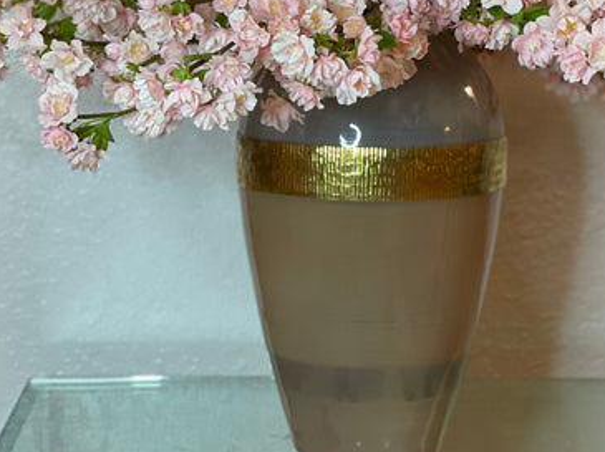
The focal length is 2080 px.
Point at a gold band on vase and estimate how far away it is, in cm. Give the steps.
Location: (370, 169)
Edge pixels: (237, 169), (503, 173)
Apparent span = √((503 - 237)² + (173 - 169)²) = 266 px
True span ≈ 20.7 cm
Distance = focal length × true span / apparent span = 2080 × 20.7 / 266 = 161.9 cm
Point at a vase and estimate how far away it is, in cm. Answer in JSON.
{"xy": [377, 259], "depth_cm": 162.5}
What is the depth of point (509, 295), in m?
1.927
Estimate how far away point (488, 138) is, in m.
1.658
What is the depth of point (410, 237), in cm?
162.6
